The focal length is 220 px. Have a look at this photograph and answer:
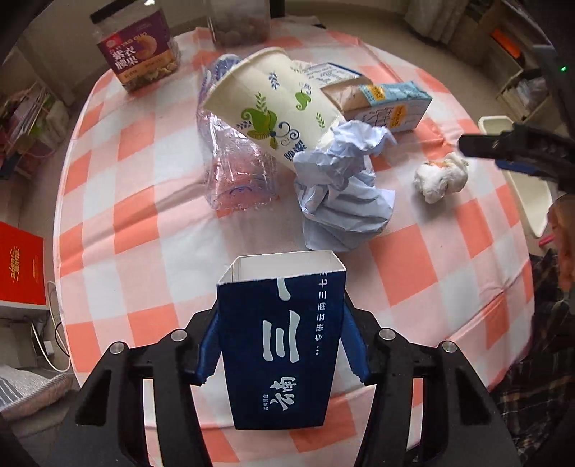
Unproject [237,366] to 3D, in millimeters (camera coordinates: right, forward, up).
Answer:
(-22, 91, -61)

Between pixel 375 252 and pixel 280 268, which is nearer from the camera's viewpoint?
pixel 280 268

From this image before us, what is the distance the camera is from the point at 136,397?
5.1 centimetres

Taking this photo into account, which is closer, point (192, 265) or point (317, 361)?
point (317, 361)

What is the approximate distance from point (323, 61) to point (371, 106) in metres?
0.157

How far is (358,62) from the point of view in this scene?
22.7cm

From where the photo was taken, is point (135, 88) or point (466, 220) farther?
point (135, 88)

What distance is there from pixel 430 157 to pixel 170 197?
271mm

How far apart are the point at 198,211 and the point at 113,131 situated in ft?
0.659

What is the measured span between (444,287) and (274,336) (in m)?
0.168

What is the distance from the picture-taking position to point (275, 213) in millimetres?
178

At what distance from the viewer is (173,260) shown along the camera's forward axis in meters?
0.170

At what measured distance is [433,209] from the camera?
0.587 feet

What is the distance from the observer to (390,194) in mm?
147

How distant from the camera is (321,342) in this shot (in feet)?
0.307

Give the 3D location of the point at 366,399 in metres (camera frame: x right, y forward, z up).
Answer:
(0.070, 0.141, -0.137)

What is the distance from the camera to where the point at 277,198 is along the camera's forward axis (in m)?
0.181
